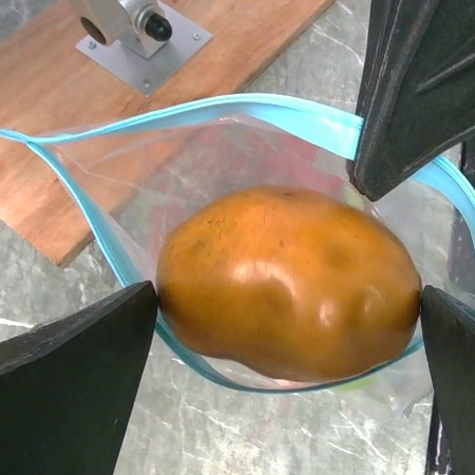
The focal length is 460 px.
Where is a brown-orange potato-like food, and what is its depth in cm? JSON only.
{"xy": [289, 286], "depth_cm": 13.0}
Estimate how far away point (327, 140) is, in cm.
14.7
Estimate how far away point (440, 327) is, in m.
0.127
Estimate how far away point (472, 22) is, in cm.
12.7
